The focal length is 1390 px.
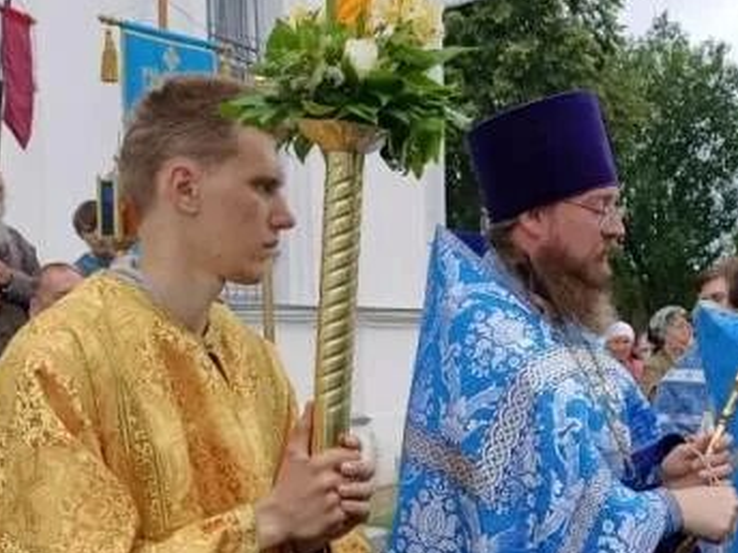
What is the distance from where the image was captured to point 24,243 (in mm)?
7744

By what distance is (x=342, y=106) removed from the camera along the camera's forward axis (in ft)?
7.25

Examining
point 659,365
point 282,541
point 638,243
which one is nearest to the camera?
point 282,541

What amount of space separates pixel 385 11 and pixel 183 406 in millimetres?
719

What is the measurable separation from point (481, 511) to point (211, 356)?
57 cm

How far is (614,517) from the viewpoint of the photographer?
7.88 feet

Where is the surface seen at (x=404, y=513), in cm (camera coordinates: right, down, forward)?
(7, 46, 269)

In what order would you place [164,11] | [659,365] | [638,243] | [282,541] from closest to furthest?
[282,541] → [164,11] → [659,365] → [638,243]

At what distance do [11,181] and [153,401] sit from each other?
746 cm

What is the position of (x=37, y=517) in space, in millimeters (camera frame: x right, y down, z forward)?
(-483, 357, 2108)

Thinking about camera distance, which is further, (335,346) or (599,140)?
(599,140)

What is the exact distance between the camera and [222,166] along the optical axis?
7.61ft

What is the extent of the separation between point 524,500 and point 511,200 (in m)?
0.67

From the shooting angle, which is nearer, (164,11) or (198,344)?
(198,344)

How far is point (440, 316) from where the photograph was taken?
2712 millimetres

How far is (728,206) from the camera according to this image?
45.7 meters

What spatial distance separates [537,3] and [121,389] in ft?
69.4

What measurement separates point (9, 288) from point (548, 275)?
15.8 ft

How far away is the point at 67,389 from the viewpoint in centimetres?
218

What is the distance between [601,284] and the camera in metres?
2.76

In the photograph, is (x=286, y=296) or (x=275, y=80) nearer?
(x=275, y=80)

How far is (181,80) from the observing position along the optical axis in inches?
95.4

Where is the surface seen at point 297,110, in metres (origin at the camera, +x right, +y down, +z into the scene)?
(-0.11, -0.26, 2.22)
